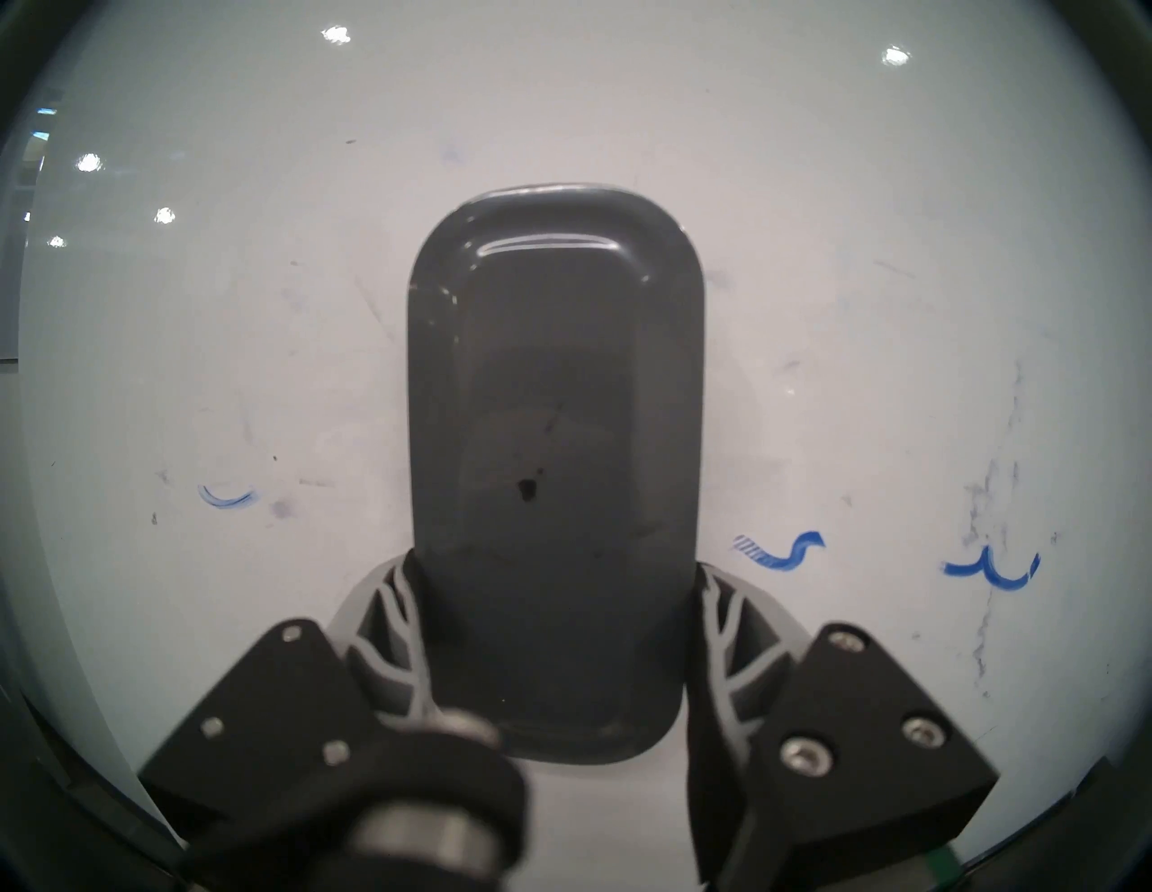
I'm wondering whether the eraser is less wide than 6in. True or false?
true

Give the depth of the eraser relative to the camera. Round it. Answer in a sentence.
I'd say 3in.

